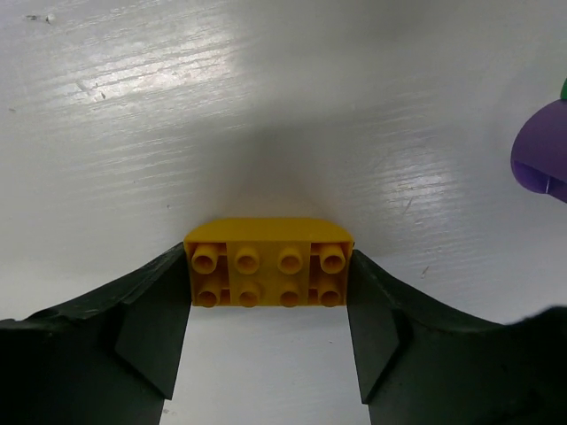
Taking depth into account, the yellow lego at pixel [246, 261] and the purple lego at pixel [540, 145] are 4.5in apart.
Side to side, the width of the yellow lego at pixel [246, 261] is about 1.4in.
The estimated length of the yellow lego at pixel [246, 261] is 2.4in.
